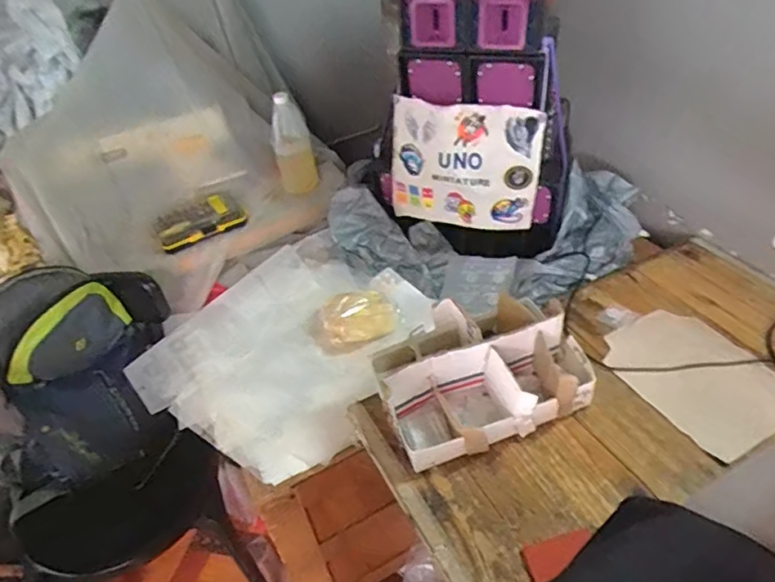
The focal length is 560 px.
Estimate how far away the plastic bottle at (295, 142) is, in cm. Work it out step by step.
Opposite edges: (280, 91), (303, 194)
Real size ≈ 24.2 cm
Size in pixels = √((303 - 280)² + (194 - 91)²) = 106 px
Depth = focal length · real size / size in pixels = 560 · 24.2 / 106 = 127.8 cm
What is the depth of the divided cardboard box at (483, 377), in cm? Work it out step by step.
Opposite edges: (391, 427), (574, 338)
Real size ≈ 31.5 cm
Size in pixels = √((574 - 391)² + (427 - 338)²) = 203 px
Depth = focal length · real size / size in pixels = 560 · 31.5 / 203 = 86.9 cm
